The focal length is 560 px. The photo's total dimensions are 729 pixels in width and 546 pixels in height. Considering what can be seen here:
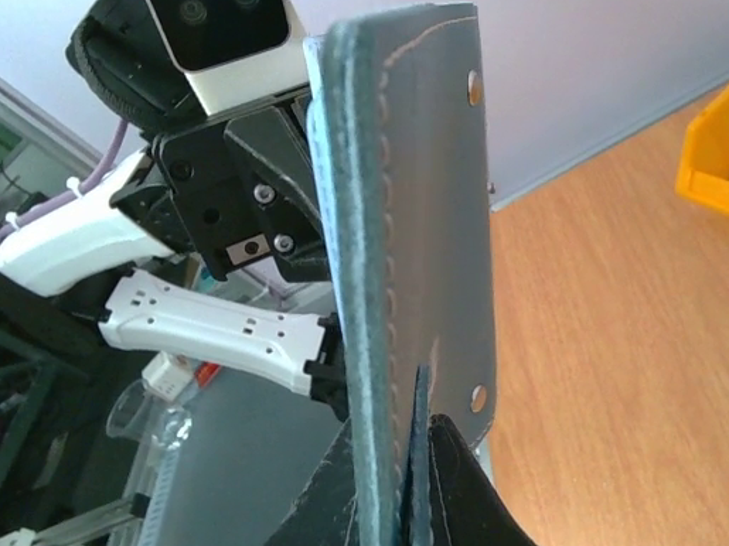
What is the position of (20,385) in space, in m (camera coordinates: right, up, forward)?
(-1.993, -0.650, 3.351)

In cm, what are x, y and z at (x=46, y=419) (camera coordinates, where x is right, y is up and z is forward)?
(-174.7, -80.2, 317.6)

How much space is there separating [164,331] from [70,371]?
3.309 metres

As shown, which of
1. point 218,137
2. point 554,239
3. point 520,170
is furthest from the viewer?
point 520,170

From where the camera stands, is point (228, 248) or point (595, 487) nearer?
point (228, 248)

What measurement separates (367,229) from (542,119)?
2.233 ft

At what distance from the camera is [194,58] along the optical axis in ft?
0.616

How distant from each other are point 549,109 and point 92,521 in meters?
0.885

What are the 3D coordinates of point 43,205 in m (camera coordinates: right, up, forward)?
(-0.243, 0.051, 0.431)

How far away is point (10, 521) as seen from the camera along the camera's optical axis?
2.740m

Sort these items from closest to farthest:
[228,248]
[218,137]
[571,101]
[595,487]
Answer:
[218,137] < [228,248] < [595,487] < [571,101]

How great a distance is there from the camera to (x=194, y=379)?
0.949 meters

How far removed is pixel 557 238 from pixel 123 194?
448 mm

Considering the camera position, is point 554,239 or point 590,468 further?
point 554,239

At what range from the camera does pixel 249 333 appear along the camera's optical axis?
0.509 metres

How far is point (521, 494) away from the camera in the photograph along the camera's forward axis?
18.68 inches

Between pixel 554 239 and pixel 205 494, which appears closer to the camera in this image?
pixel 554 239

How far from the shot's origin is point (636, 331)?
48.6cm

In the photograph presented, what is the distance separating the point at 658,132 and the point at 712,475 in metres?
0.376

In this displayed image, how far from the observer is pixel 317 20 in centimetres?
60.6

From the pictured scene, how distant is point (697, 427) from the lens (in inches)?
16.15

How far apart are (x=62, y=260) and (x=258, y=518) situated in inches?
15.51

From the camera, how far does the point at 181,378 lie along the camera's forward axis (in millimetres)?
942
